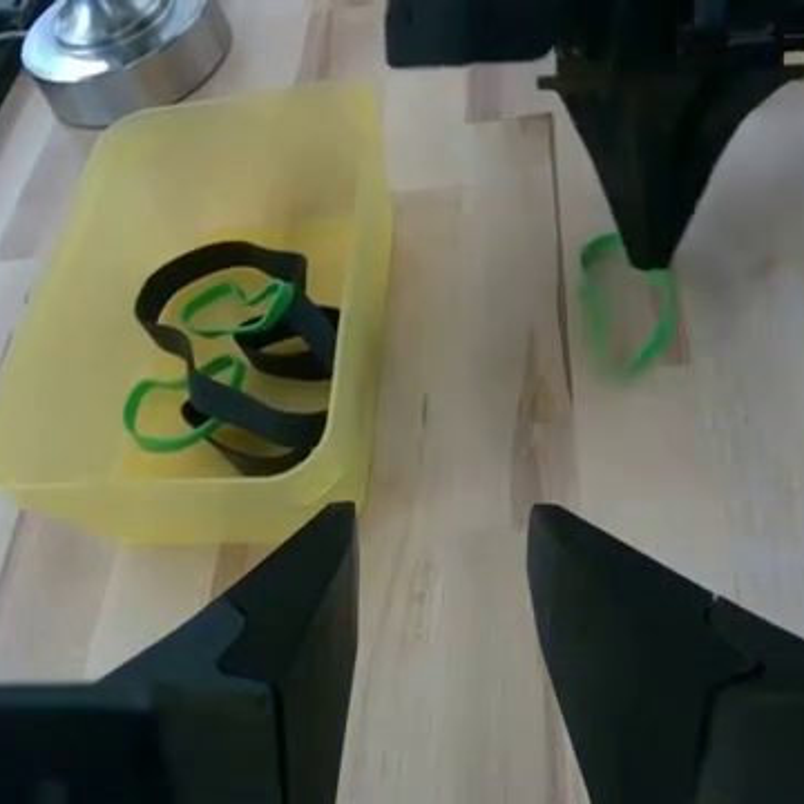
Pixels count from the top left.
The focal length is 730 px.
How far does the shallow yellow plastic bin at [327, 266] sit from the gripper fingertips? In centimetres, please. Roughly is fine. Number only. 24
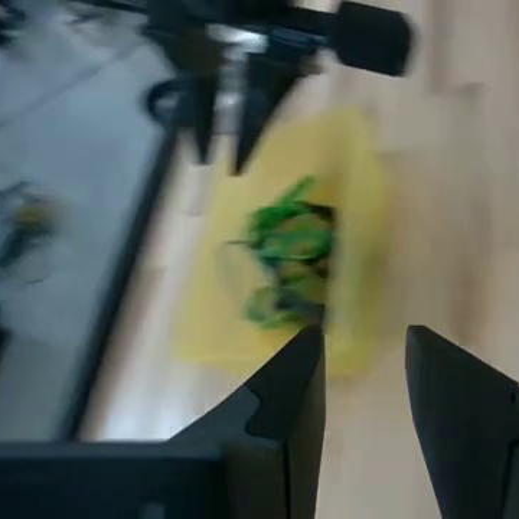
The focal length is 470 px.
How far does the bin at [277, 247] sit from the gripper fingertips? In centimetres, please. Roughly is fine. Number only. 26
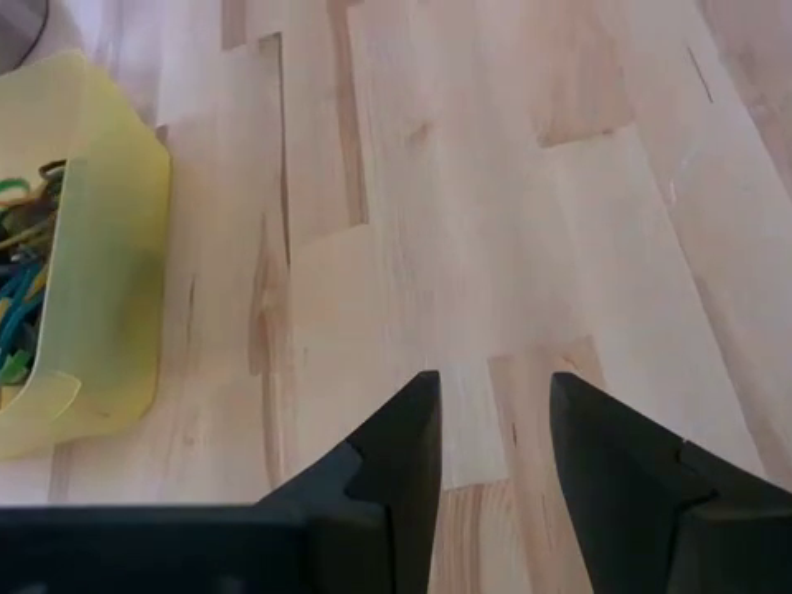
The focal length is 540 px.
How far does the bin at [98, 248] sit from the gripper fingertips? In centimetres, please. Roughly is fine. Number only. 22
